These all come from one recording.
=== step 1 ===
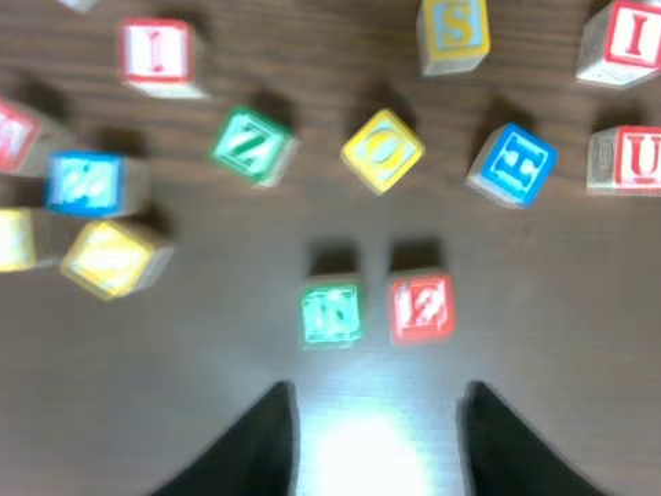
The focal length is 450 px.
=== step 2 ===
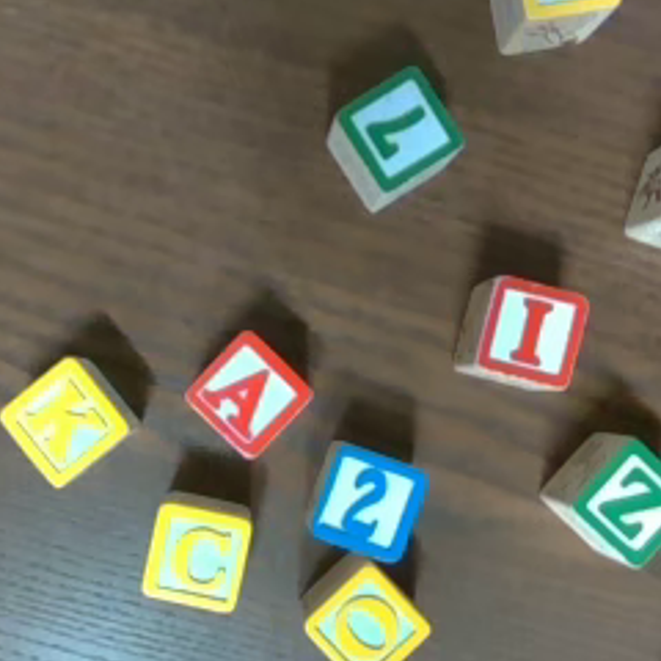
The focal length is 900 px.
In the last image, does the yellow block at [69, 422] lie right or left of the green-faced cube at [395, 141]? left
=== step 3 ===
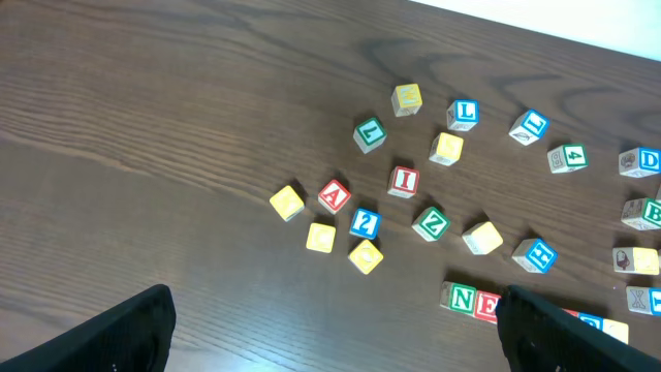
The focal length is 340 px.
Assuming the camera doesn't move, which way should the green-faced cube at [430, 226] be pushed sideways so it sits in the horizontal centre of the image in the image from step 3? left
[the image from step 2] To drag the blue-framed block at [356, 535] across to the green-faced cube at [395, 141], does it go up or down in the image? up
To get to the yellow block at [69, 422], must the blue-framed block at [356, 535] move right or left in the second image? left
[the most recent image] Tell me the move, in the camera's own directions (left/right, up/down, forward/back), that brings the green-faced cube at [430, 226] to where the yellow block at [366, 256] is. left by 7.7 cm, down by 3.3 cm, back by 1.0 cm
